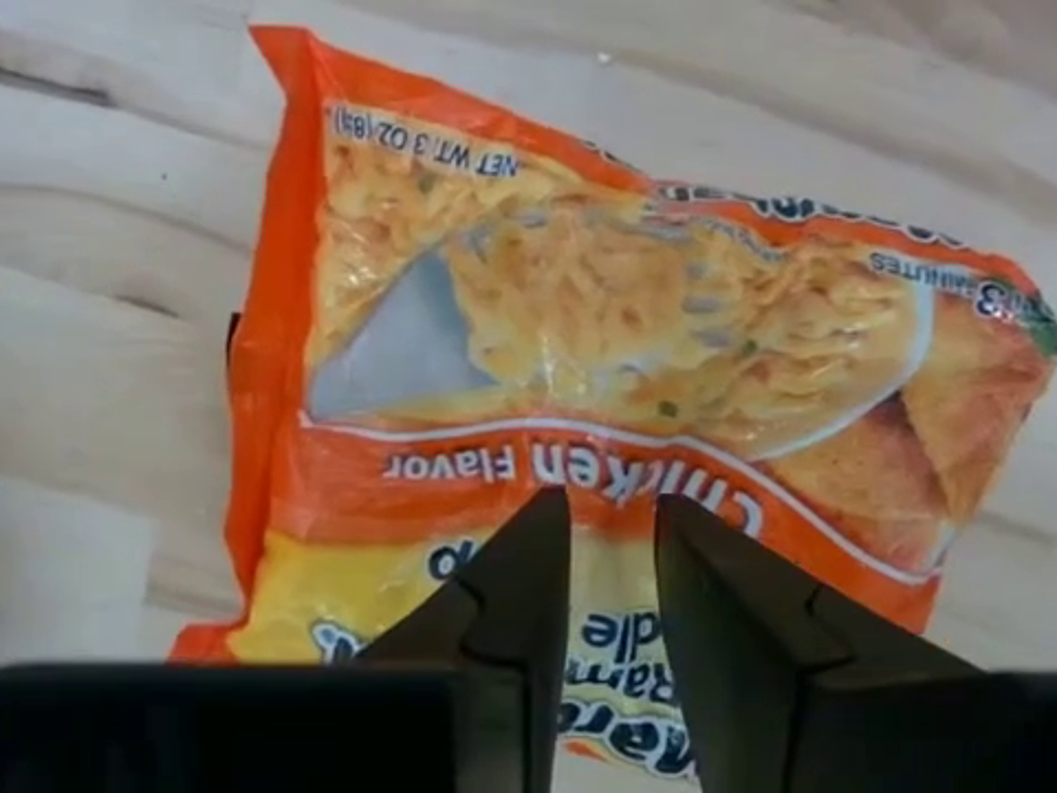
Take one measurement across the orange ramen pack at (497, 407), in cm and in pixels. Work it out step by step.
True size ≈ 11.8 cm
Opposite edges: (233, 343), (965, 522)
Size in pixels = √((965 - 233)² + (522 - 343)²) = 754 px
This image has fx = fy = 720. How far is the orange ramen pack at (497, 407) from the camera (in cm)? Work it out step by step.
Distance = focal length · true size / size in pixels = 720 · 11.8 / 754 = 11.3 cm
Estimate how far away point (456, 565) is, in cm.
10.9
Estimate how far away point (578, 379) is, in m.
0.108
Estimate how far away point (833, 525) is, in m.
0.111
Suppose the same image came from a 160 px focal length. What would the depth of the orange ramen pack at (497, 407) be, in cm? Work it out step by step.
Distance = focal length · true size / size in pixels = 160 · 11.8 / 754 = 2.5 cm
